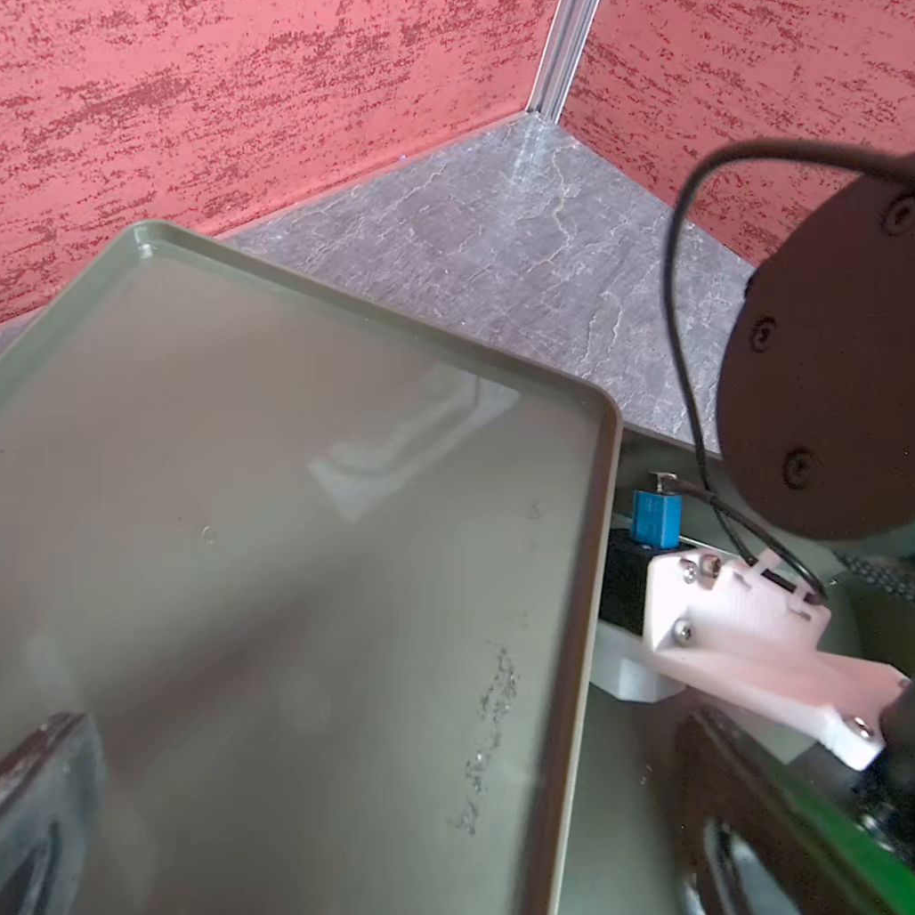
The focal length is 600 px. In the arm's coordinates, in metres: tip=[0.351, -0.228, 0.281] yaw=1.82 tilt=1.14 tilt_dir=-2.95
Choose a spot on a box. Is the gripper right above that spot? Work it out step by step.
Box: at (184, 471)
Going straight down, the gripper lands at: (352, 796)
Offset right in the image ≈ -0.054 m
Offset up in the image ≈ 0.081 m
Image right, in the arm's axes = (cos(yaw), sin(yaw)) = (cos(1.82), sin(1.82)) = (-0.247, 0.969)
Image up, in the arm's axes = (-sin(yaw), cos(yaw)) = (-0.969, -0.247)
Move = offset right × image right + offset up × image up = -0.054 × (-0.247, 0.969) + 0.081 × (-0.969, -0.247) = (-0.065, -0.072) m
Goal = tip + move = (0.351, -0.228) + (-0.065, -0.072) = (0.286, -0.300) m
Length of the move = √((-0.065)² + (-0.072)²) = 0.097 m
Lined up (within 0.02 m)? 0.097 ≥ 0.02, so no
